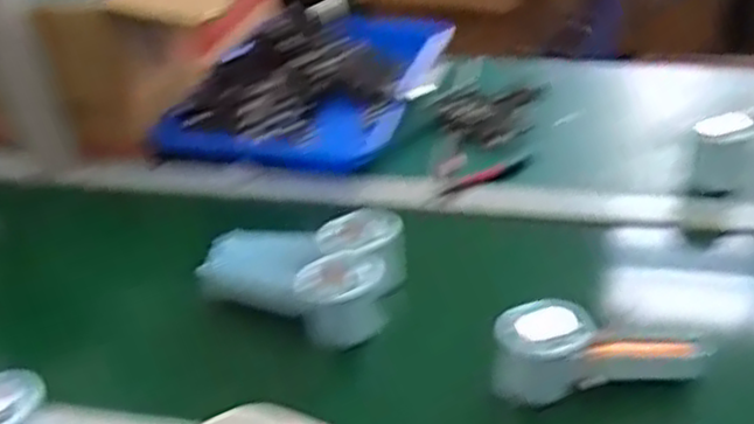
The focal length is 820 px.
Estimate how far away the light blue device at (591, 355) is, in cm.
62.1
